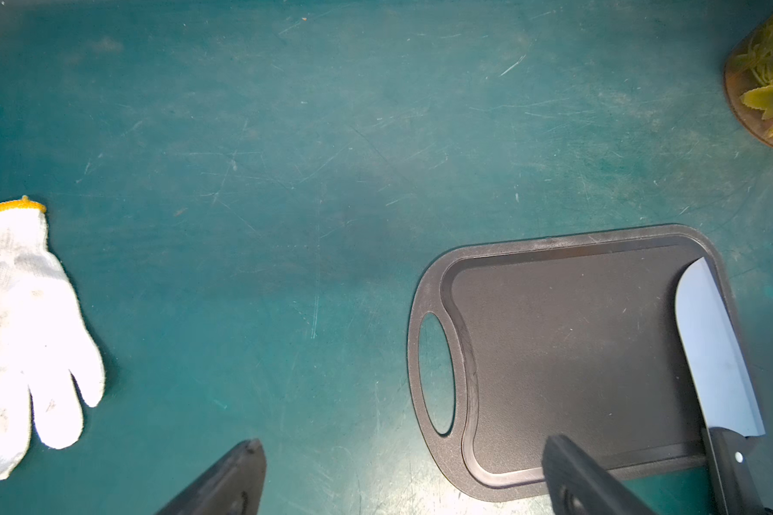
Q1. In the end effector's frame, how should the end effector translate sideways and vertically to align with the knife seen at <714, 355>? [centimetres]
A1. right by 28.4, then down by 9.7

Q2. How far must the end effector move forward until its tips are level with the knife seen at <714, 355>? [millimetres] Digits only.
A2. 143

